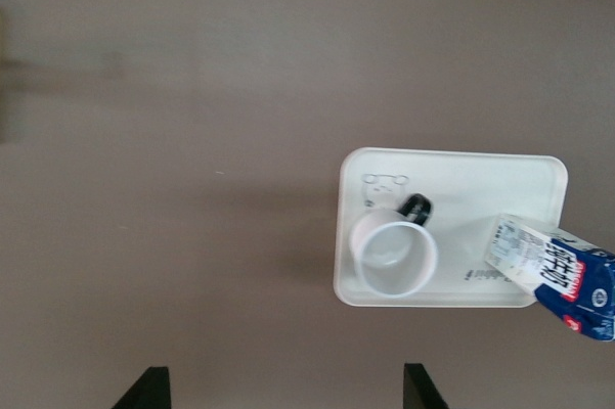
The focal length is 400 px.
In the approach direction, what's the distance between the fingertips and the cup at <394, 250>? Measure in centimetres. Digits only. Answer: 38.2
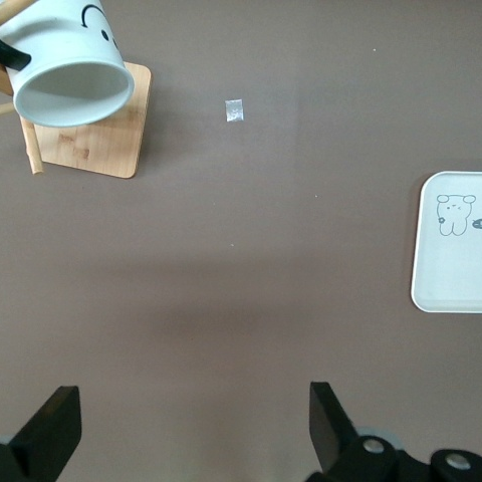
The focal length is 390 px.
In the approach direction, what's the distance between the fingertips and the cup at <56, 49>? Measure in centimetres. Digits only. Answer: 12.6
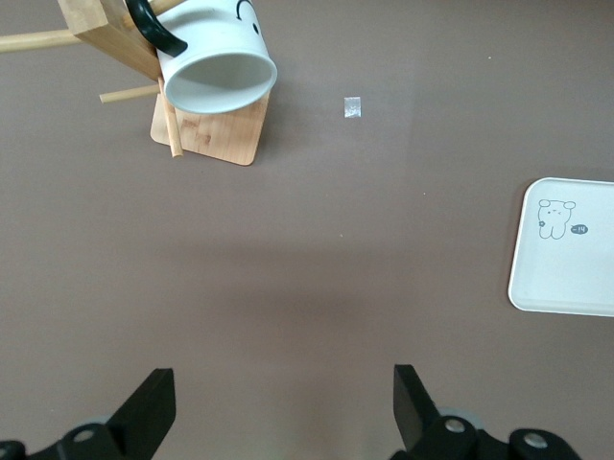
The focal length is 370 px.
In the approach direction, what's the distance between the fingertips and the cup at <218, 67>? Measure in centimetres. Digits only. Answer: 20.2
